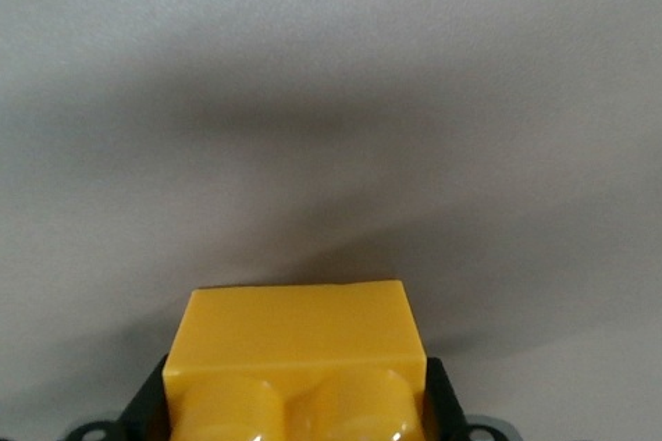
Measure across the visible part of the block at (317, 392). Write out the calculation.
Real span: about 6.1 cm
Edges: (167, 395), (423, 391)
Span in the image = sqrt((423 - 167)^2 + (395 - 391)^2) = 256 px
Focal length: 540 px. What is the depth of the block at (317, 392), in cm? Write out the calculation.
Depth = focal length * real span / span in the image = 540 * 6.1 / 256 = 12.9 cm
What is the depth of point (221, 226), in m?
0.15
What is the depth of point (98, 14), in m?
0.13
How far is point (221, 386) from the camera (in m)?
0.12
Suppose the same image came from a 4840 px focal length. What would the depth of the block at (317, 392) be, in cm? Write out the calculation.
Depth = focal length * real span / span in the image = 4840 * 6.1 / 256 = 115.3 cm
